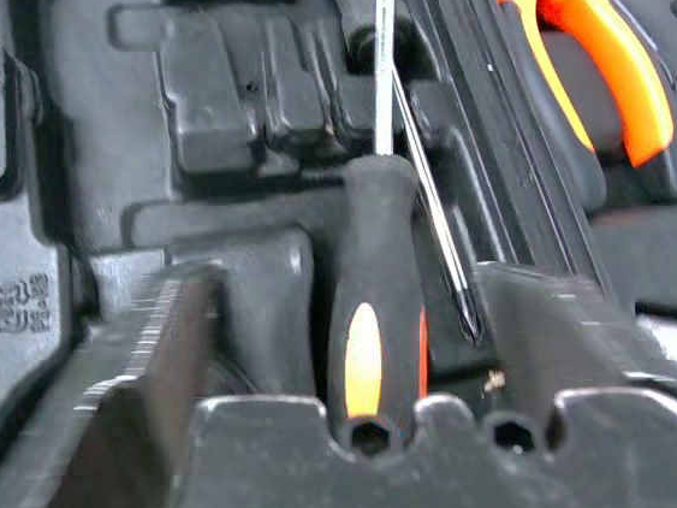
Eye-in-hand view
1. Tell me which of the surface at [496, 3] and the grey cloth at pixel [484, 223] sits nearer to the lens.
I don't see the grey cloth anywhere in the frame.
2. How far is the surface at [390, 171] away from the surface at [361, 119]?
About 2.1 cm, straight-line.
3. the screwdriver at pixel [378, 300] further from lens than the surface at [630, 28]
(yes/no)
No
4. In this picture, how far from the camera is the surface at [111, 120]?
Estimated at 13.8 cm.
